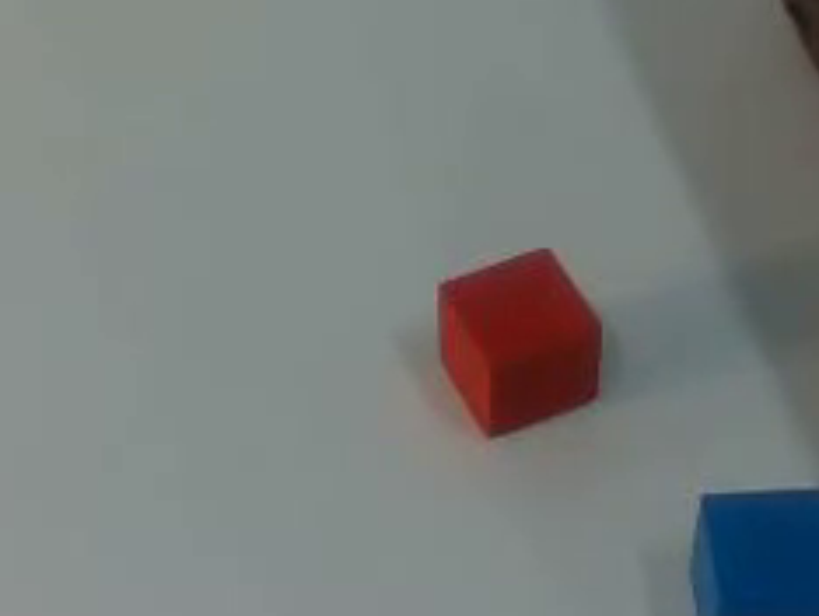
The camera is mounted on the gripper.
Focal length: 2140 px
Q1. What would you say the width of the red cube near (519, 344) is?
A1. Around 42 mm, I'd say.

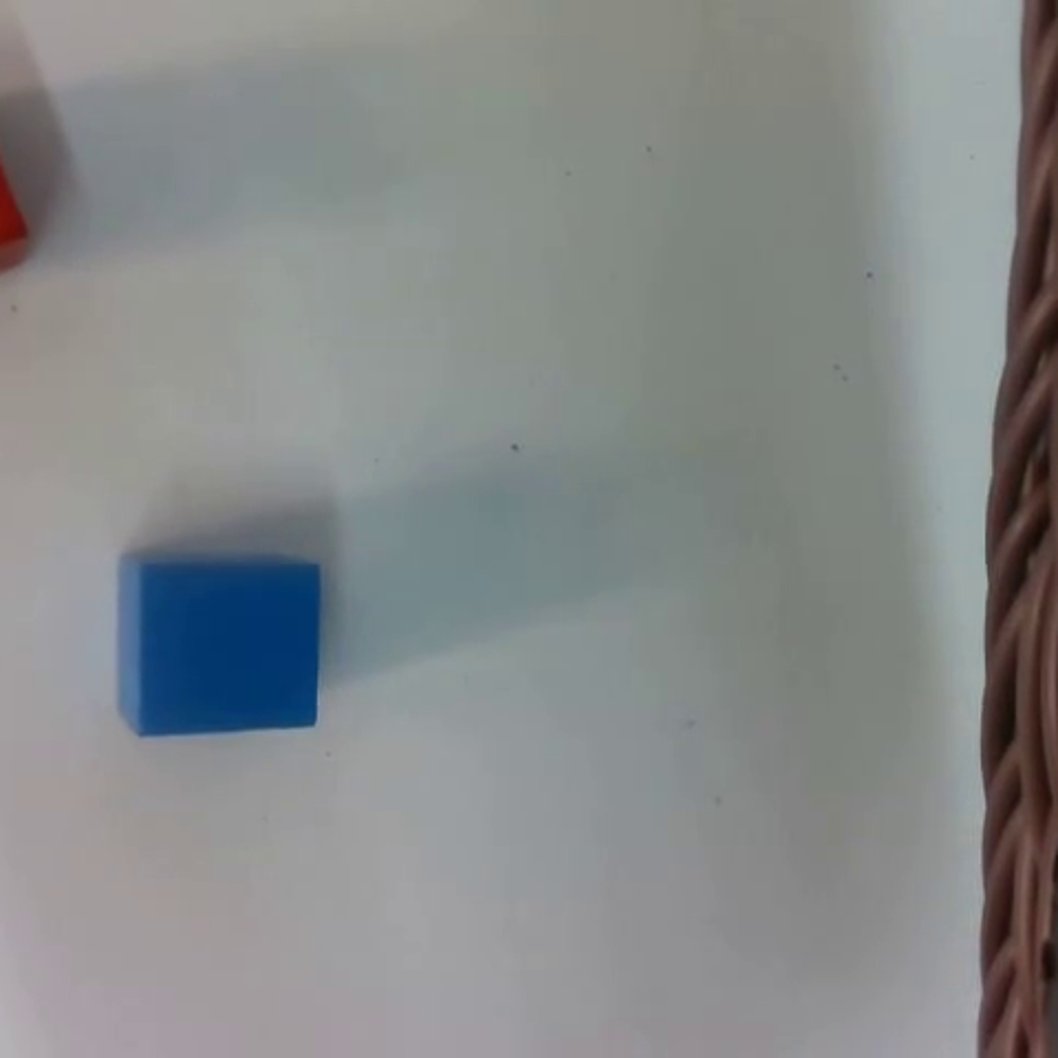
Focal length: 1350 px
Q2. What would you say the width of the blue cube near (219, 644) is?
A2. Around 33 mm, I'd say.

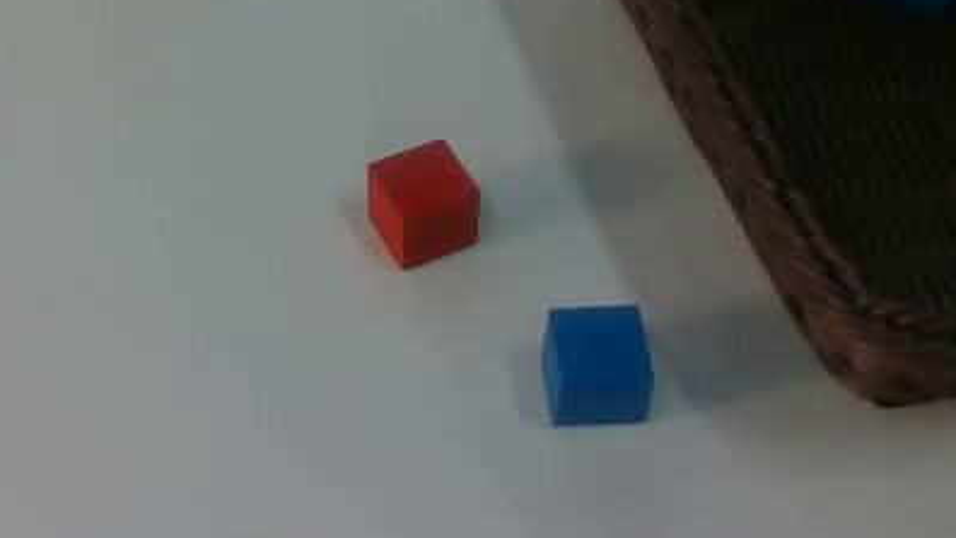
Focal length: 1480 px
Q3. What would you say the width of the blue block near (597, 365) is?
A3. Around 34 mm, I'd say.

